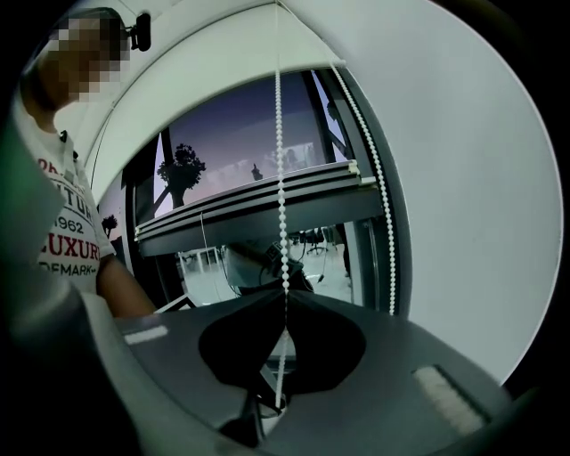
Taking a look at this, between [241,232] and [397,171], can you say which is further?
[241,232]

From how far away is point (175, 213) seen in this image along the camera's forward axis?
1.107 ft

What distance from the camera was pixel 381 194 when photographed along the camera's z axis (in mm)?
257

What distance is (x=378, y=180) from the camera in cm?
25.2

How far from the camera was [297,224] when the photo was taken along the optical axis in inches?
11.54

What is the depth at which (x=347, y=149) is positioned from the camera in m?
0.27

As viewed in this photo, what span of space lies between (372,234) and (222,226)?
0.40 meters

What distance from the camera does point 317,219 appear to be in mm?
286

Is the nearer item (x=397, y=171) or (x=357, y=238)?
(x=397, y=171)

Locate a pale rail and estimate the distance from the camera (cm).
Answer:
[258,201], 29.2 cm

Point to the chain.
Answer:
[280, 178]

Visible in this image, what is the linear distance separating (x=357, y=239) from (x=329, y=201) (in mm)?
248

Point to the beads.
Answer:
(285, 275)

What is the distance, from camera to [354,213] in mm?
274

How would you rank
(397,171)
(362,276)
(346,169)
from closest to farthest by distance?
(397,171)
(346,169)
(362,276)

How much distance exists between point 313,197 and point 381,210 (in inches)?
6.29

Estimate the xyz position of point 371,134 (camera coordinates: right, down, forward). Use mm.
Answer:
(176, -190, 221)

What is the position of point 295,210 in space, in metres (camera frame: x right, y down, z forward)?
(0.016, -0.031, 0.291)

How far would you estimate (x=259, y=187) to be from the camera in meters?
0.30

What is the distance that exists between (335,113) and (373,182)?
0.20m
